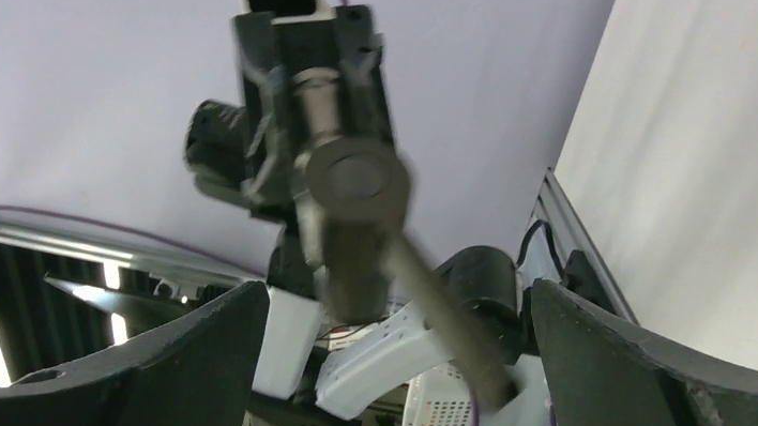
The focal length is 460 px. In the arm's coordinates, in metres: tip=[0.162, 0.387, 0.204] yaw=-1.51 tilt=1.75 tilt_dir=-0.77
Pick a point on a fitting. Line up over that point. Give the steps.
Fitting: pixel (354, 186)
Going straight down, the gripper lands at: (397, 288)
Gap right in the image ≈ 0.029 m, after correcting for the viewing angle (in raw pixels, the point is left of the landing spot)
Gap up in the image ≈ 0.001 m
Image right, in the arm's axes = (cos(yaw), sin(yaw)) = (cos(-1.51), sin(-1.51)) = (0.061, -0.998)
Image up, in the arm's axes = (-sin(yaw), cos(yaw)) = (0.998, 0.061)
Move = gap right * image right + gap up * image up = 0.029 * (0.061, -0.998) + 0.001 * (0.998, 0.061) = (0.003, -0.029) m
Target = tip + move = (0.162, 0.387) + (0.003, -0.029) = (0.165, 0.358) m
Length of the move = sqrt(0.003^2 + (-0.029)^2) = 0.029 m
Lined up before the move (within 0.02 m)? 0.029 >= 0.02, so no
